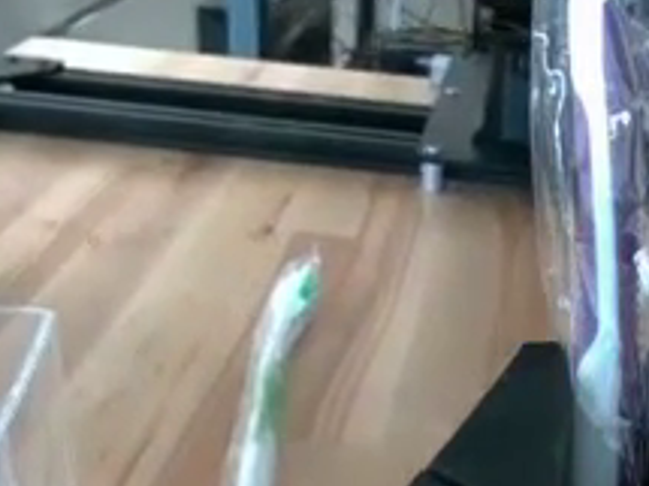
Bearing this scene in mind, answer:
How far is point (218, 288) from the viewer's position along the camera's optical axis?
1.682 ft

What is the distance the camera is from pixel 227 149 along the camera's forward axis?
0.666m

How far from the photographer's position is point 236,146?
0.664m

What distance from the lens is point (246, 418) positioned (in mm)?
409

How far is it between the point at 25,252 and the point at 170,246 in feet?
0.236

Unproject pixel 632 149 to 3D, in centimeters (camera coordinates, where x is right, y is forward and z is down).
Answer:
(2.9, 8.8, -0.9)

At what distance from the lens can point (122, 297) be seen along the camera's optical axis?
19.80 inches

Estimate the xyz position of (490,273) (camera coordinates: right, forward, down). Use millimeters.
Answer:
(91, 526, 16)

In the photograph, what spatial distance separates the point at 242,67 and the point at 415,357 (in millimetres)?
431

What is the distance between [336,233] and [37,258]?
156 millimetres

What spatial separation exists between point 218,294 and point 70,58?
38.9 centimetres

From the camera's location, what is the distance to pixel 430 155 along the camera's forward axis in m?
0.612

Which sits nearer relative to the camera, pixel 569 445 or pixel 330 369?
pixel 569 445

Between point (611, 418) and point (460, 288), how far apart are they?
42.8cm

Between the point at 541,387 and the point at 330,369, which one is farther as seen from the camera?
the point at 330,369

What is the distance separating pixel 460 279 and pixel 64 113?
0.312 m

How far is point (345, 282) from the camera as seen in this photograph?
0.516 m

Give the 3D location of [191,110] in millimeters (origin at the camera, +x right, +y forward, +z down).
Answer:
(-86, 686, -90)

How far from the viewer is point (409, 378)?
0.439 m

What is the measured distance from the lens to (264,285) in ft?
1.694
